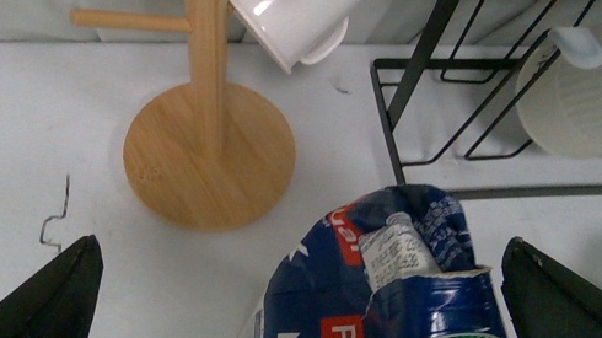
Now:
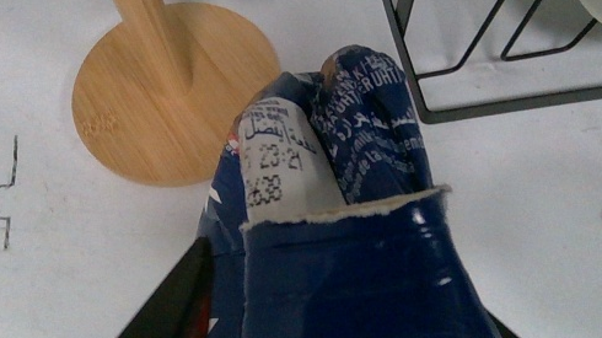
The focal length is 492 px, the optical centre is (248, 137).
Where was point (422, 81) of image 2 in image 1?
[405, 168]
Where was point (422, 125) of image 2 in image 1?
hidden
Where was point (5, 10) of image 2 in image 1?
[61, 64]
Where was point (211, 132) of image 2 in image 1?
[240, 190]
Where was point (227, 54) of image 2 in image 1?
[254, 129]
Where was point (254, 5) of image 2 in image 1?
[275, 90]
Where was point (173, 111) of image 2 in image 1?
[209, 170]
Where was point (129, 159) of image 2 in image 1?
[171, 205]
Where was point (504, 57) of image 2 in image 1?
[467, 157]
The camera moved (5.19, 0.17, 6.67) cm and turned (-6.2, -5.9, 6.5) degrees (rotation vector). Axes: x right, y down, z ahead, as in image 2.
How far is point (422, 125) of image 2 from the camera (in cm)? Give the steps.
In image 1: hidden, so can't triangulate
Depth ≈ 28.1 cm
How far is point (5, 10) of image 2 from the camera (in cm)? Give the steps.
In image 1: (61, 64)
Lens distortion: small
With the camera's turn undone = (61, 64) rotated by (6.2, 5.9, -6.5) degrees = (104, 31)
Disparity in x = 104 − 5 = 99 px
Pixels from centre = 104 − 248 = -144 px
Depth = (focal length × move right − pixels from centre × move ahead) ÷ disparity = (492 × 5.19 − (-144) × 6.67) ÷ 99 = (2553.48 − (-960.48)) ÷ 99 = 3513.96 ÷ 99 = 35.5 cm
